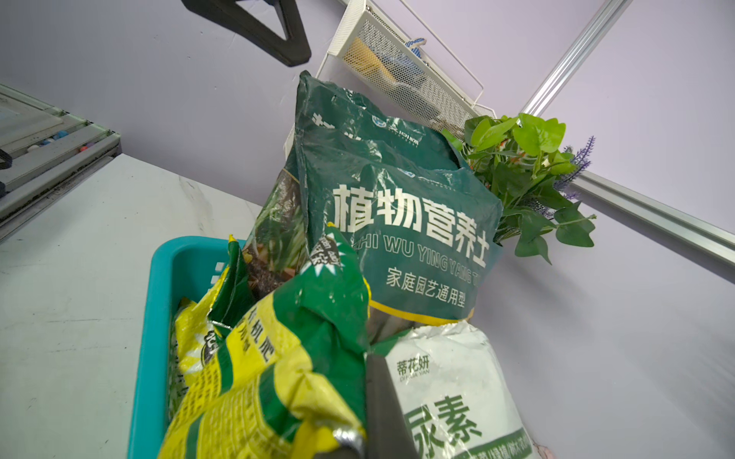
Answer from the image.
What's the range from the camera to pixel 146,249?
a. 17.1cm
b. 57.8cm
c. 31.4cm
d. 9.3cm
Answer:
c.
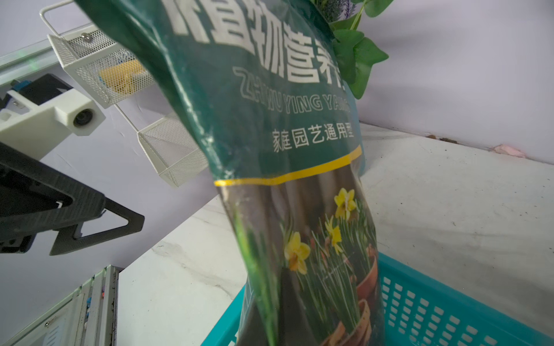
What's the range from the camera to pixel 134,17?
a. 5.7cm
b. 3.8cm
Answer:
a.
